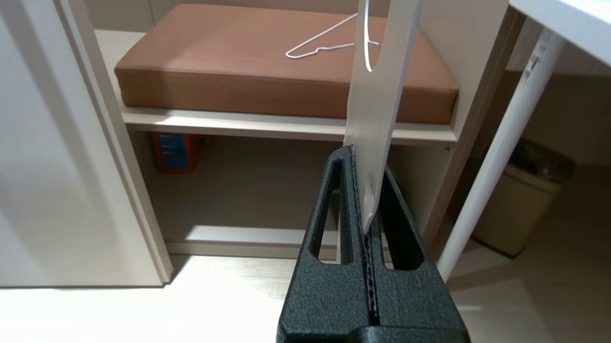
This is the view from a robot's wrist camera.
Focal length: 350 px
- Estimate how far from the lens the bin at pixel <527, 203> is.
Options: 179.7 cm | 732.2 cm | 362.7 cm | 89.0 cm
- 89.0 cm
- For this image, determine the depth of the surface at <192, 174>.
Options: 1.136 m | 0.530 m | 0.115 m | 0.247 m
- 1.136 m
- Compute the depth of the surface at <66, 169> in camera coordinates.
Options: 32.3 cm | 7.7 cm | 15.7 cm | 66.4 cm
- 66.4 cm
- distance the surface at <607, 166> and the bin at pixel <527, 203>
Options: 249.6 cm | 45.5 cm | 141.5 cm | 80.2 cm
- 80.2 cm
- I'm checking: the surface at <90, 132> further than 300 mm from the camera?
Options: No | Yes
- Yes
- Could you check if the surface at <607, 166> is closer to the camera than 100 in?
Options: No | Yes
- Yes
